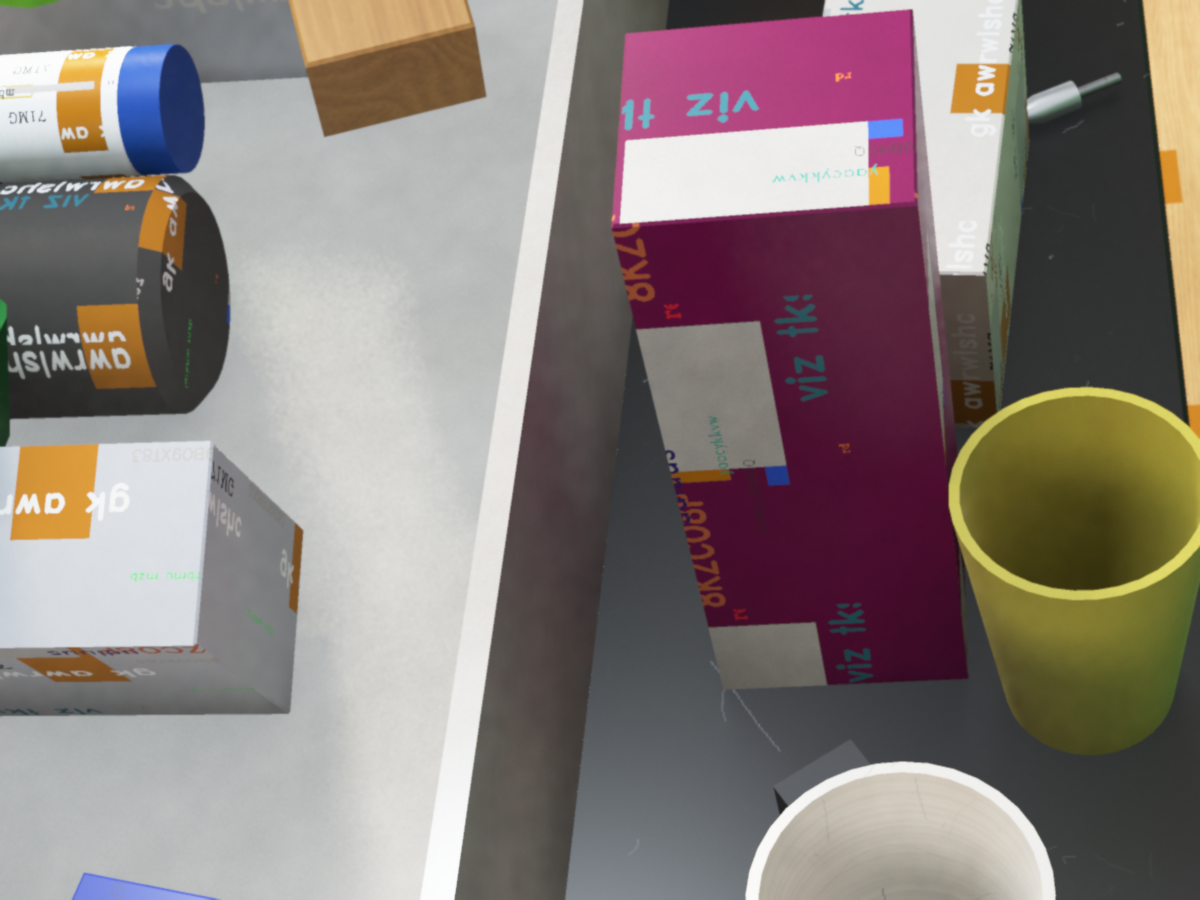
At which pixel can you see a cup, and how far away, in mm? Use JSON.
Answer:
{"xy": [1082, 529], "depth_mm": 780}

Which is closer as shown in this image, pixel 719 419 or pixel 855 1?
pixel 719 419

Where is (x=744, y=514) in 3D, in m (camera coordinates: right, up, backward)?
(0.041, -0.018, -0.743)

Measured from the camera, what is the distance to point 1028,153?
0.935 m

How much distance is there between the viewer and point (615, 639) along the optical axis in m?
0.836

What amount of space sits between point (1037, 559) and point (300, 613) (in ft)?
0.799

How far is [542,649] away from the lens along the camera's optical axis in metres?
0.759

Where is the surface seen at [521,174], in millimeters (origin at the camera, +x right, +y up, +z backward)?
(-29, 102, -968)

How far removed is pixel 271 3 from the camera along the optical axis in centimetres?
98.1

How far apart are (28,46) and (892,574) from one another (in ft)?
1.456

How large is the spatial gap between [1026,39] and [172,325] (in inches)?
13.24

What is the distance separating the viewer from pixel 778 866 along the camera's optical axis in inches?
26.62

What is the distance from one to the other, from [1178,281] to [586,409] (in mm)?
1338

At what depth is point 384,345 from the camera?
927 mm

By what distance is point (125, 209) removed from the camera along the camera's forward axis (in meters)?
0.872

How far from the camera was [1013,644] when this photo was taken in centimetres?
73.9

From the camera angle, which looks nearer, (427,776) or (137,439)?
(427,776)

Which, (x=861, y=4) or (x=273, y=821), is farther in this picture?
(x=861, y=4)
